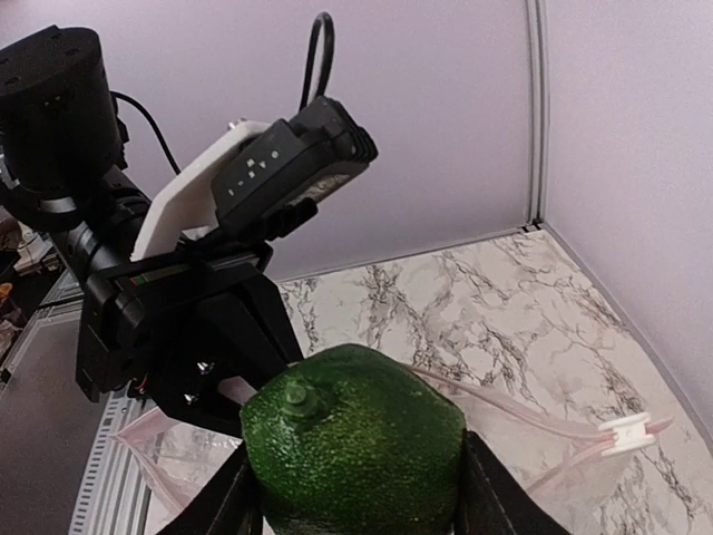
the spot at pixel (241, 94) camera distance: 23.4 in
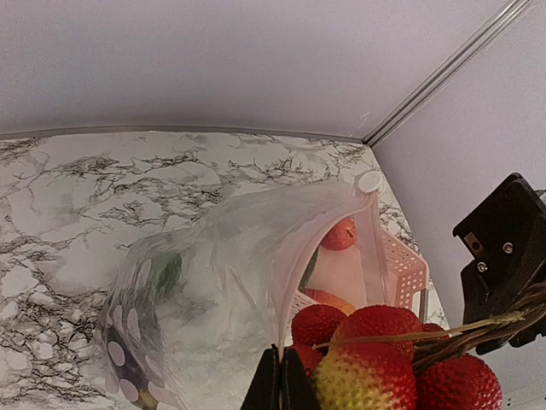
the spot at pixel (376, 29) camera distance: 18.0 in
